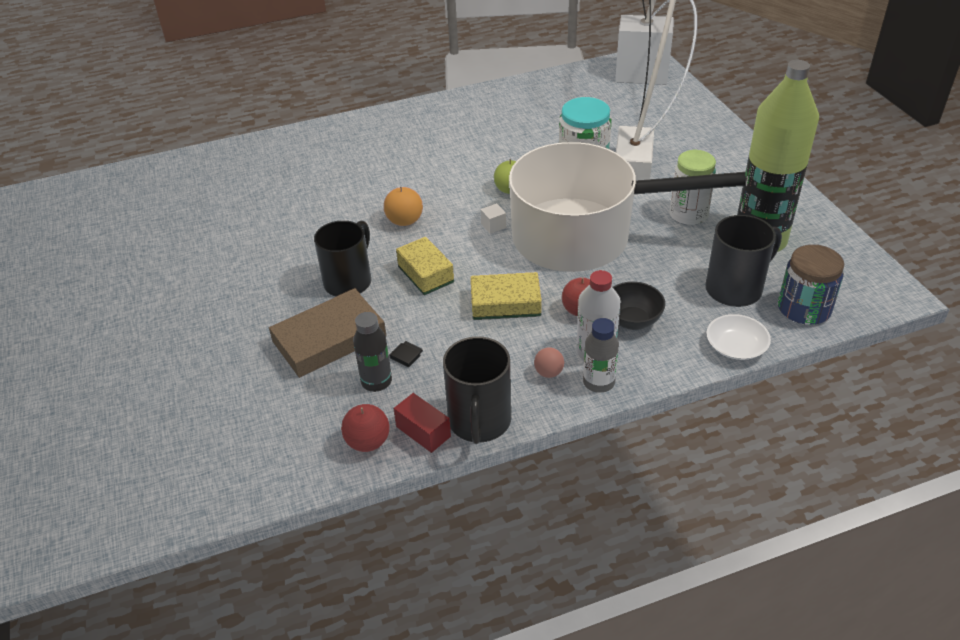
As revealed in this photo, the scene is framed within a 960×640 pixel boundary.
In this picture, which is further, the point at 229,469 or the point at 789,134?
the point at 789,134

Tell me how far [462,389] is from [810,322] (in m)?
0.551

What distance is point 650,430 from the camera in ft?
7.925

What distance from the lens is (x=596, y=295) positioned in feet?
4.124

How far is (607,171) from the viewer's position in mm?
1544

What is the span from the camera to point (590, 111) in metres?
1.571

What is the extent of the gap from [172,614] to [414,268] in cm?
114.9

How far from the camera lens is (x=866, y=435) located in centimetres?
237.8

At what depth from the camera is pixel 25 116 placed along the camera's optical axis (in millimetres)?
3682

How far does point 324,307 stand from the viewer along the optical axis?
4.560ft

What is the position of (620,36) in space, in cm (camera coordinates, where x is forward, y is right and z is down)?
(182.8, 27.8, -56.2)

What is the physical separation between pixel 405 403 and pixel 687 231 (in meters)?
0.600

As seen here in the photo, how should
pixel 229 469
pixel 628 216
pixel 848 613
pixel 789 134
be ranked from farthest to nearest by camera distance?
pixel 628 216 > pixel 789 134 > pixel 229 469 > pixel 848 613

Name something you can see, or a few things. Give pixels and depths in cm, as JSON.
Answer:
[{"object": "plug", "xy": [406, 353], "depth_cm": 134.5}, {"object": "bottle", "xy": [780, 151], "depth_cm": 135.9}]

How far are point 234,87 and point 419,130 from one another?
7.419ft

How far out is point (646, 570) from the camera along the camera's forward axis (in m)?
2.120

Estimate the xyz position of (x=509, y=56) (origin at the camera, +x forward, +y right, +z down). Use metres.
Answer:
(2.949, 0.094, -0.842)

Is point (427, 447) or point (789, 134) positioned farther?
point (789, 134)
